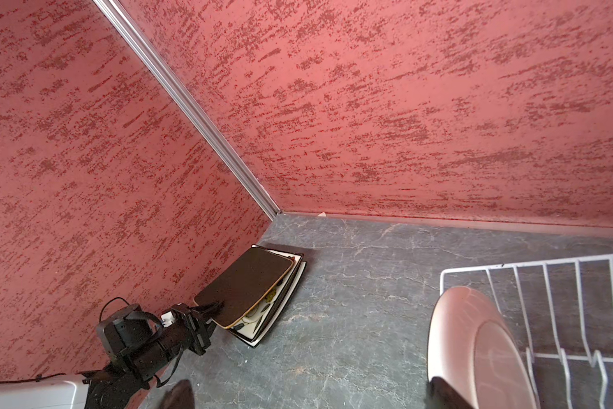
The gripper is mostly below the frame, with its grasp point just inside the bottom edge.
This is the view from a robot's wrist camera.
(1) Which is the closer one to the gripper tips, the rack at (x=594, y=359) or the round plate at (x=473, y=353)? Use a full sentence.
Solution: Weighing the rack at (x=594, y=359) against the round plate at (x=473, y=353), the one closer to the hand is the round plate.
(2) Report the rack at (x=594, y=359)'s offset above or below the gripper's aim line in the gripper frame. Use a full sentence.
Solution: The up/down move of the end effector in its own frame that lines it up with the rack at (x=594, y=359) is 0.139 m down.
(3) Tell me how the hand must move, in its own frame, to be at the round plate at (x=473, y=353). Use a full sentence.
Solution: In the end effector's own frame, reaching the round plate at (x=473, y=353) takes a move of 0.139 m to the right, 0.093 m down and 0.100 m forward.
